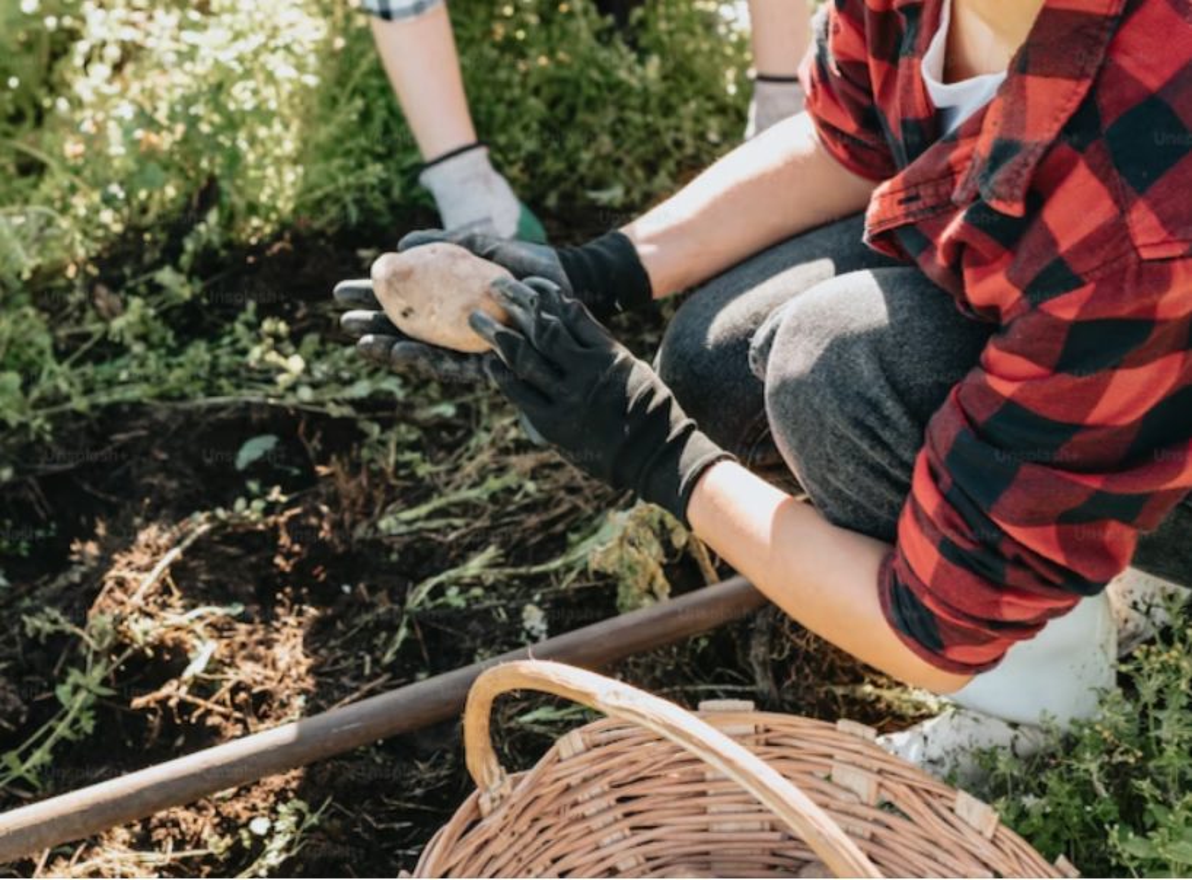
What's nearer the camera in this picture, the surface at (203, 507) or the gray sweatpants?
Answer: the gray sweatpants
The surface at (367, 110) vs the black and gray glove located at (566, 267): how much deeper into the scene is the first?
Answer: approximately 0.57 meters
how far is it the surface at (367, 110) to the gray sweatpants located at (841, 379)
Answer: approximately 0.90 meters
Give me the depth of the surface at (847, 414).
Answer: approximately 1.47 meters
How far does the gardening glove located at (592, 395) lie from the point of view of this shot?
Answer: approximately 1.46 meters
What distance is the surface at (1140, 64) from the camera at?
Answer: approximately 1.25 meters
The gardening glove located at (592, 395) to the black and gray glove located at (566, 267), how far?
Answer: approximately 0.22 meters
